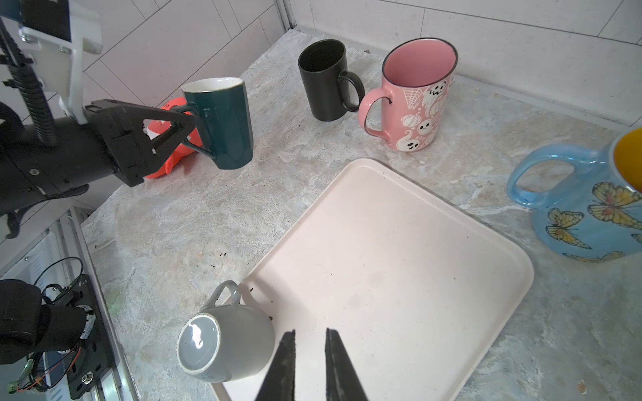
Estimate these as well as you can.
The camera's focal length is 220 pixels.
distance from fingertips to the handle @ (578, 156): 29.3 cm
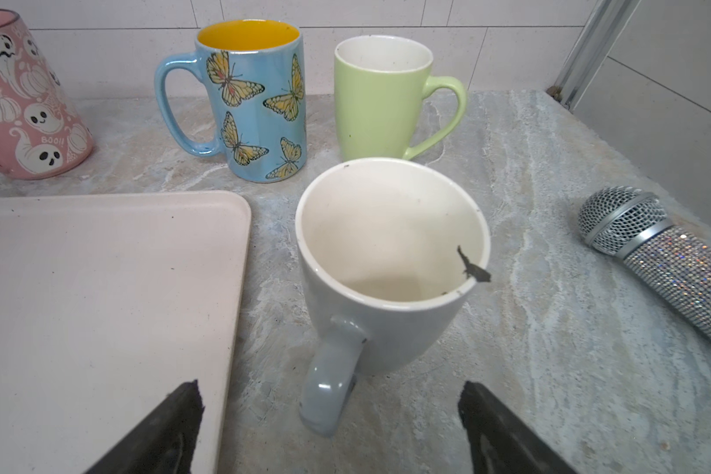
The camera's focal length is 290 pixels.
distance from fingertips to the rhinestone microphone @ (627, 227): 25.3 cm
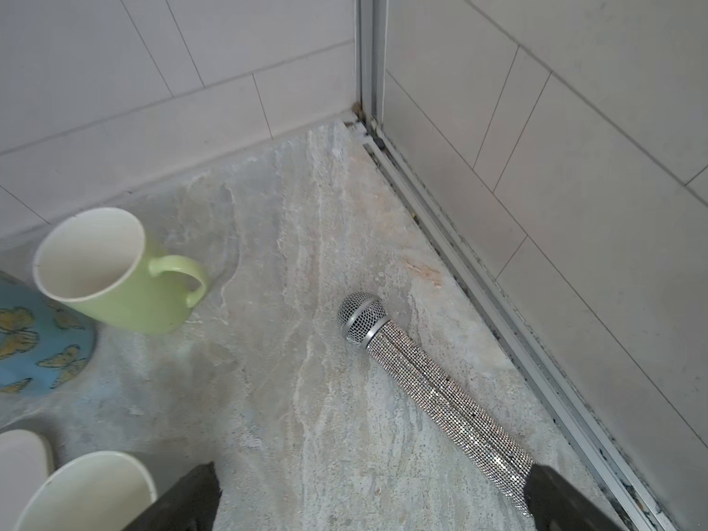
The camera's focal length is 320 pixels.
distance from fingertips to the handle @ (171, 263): 24.8 cm
